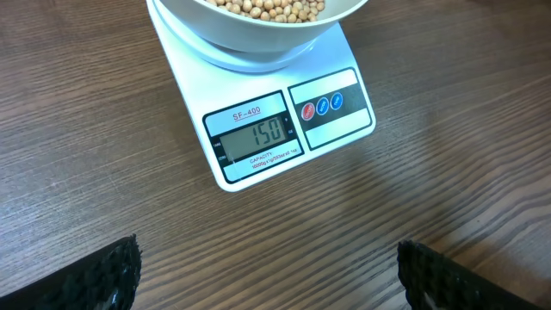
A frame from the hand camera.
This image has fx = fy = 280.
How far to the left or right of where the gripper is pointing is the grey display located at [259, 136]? 1.3 centimetres left
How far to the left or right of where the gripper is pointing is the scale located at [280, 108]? 0.3 centimetres right
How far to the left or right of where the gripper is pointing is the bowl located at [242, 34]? 1.8 centimetres left
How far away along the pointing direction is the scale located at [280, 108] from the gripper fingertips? 14.8 centimetres
